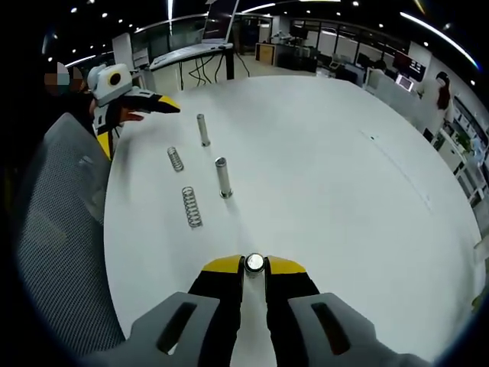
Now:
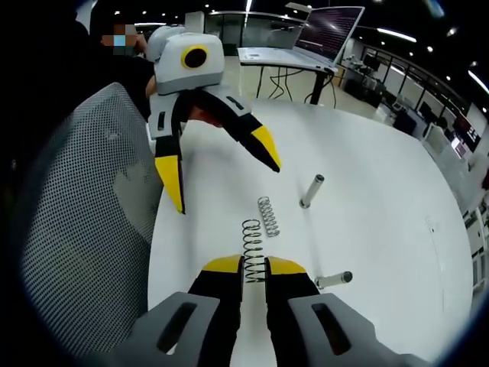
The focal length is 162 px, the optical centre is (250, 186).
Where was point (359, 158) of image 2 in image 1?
[265, 103]
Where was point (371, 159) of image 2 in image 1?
[280, 100]
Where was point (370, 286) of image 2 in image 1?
[291, 188]
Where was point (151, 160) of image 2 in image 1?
[99, 158]
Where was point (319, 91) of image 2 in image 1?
[232, 68]
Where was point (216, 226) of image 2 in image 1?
[143, 179]
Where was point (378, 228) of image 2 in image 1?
[288, 142]
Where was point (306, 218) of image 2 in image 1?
[208, 152]
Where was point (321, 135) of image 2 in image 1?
[226, 98]
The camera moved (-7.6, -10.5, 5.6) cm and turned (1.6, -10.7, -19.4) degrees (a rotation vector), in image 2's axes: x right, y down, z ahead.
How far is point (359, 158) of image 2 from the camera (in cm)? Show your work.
Match in image 1: (265, 103)
Lens distortion: too large to triangulate
Estimated depth ≈ 30.9 cm
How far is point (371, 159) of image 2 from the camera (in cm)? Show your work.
Match in image 1: (280, 100)
Lens distortion: too large to triangulate
Estimated depth ≈ 31.6 cm
